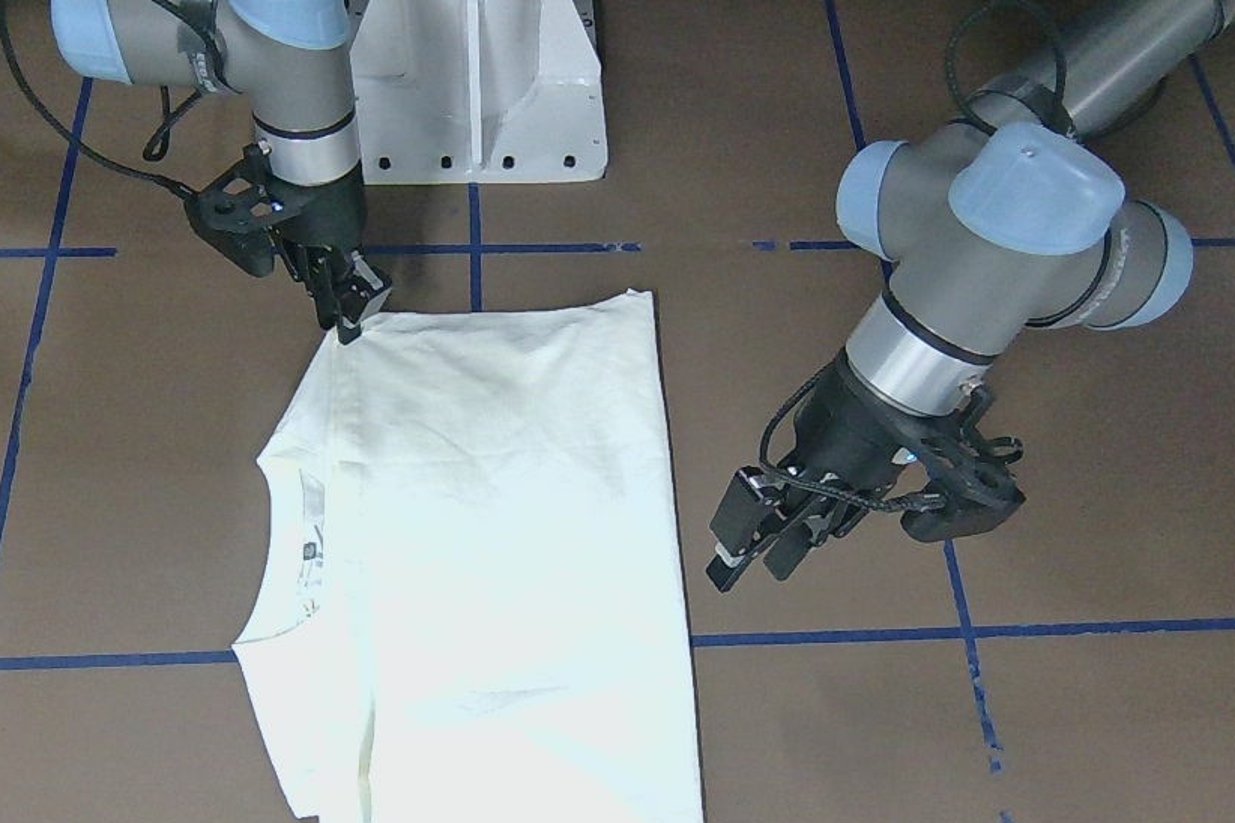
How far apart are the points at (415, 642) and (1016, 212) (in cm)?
52.7
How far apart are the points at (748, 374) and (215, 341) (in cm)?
49.0
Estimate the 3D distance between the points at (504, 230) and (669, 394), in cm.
23.9
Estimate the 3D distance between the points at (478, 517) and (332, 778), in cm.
24.2
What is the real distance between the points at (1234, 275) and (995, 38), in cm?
36.3
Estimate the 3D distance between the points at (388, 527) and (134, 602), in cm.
21.2
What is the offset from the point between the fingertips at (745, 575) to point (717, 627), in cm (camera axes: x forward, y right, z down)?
12.0, -0.1, 4.9
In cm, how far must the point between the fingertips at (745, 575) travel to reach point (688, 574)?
13.6
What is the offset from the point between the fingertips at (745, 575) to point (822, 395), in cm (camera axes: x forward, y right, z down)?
-10.9, 2.6, -11.5
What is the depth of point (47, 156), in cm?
101.7
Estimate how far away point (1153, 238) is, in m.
0.587
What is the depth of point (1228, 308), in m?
1.012
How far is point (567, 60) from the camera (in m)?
1.059
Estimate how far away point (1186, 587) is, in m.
0.885
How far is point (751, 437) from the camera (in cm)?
92.5
